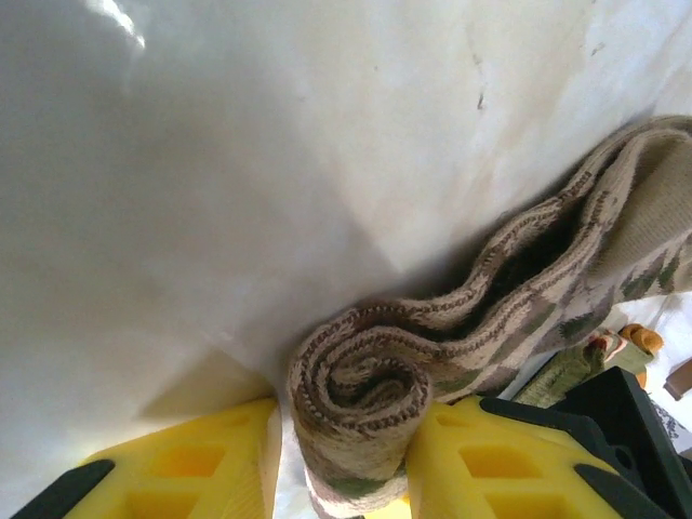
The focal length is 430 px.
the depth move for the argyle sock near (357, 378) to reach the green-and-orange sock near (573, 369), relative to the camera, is farther
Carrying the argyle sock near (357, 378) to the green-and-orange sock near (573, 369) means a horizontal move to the right in the frame.
